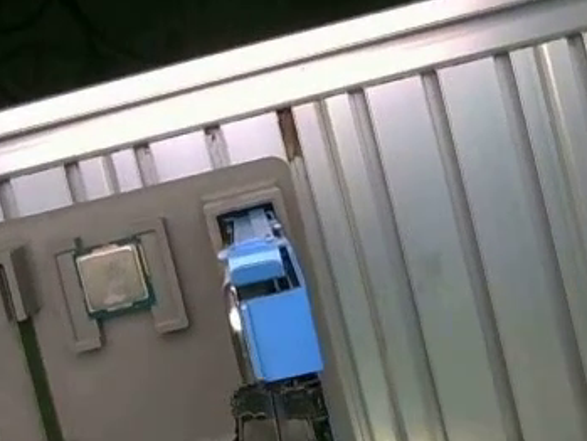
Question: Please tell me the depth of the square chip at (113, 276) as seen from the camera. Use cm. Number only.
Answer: 34.1

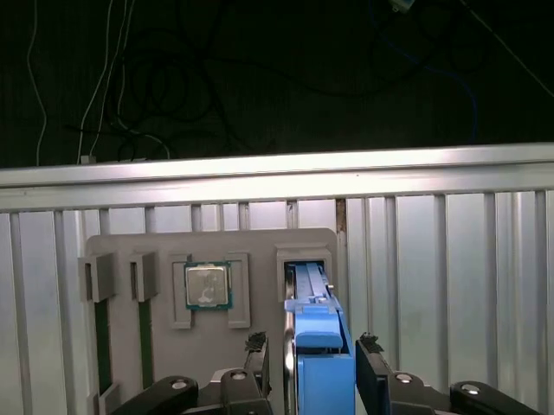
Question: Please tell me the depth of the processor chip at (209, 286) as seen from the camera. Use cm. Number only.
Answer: 26.6

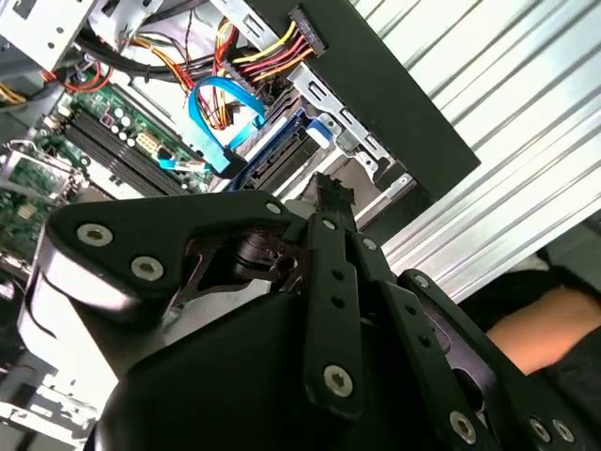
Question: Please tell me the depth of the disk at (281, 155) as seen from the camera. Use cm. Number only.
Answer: 24.6

